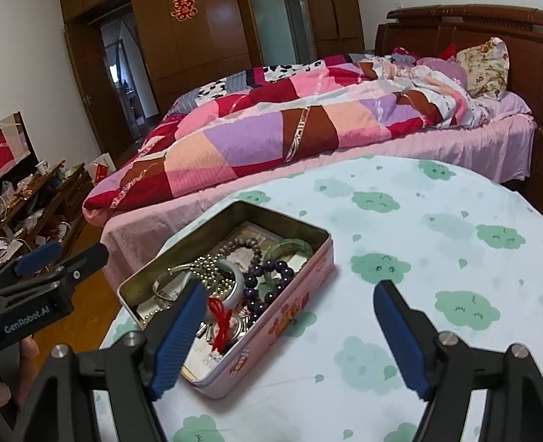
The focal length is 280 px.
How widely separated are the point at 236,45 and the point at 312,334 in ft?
10.65

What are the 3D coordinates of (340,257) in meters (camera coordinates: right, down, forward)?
(0.079, 0.043, 0.305)

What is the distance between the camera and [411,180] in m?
0.38

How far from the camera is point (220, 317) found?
24.2cm

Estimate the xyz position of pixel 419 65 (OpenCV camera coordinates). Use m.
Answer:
(0.745, -0.789, 1.071)

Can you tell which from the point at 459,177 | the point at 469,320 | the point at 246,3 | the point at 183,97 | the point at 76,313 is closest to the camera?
the point at 469,320

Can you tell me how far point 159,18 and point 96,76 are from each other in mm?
1237

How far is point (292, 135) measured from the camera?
82.9cm

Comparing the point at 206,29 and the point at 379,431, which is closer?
the point at 379,431

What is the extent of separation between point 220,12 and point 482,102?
111.16 inches

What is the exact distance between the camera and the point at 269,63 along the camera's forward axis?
3.45 metres

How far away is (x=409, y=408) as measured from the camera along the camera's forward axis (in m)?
0.15

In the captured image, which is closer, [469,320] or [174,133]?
[469,320]

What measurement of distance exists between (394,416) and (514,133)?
1.26 metres

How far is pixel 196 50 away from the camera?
2595mm

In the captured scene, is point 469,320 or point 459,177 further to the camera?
point 459,177

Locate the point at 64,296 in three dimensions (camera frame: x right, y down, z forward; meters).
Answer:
(-0.114, 0.042, 0.114)

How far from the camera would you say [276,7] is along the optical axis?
9.811ft

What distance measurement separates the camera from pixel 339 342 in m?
0.22

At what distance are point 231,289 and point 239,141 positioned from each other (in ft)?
2.09

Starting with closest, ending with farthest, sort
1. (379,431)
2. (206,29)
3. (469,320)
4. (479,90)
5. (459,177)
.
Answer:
(379,431) → (469,320) → (459,177) → (479,90) → (206,29)

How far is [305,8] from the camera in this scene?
236.6 centimetres

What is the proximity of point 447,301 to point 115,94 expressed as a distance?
14.489ft
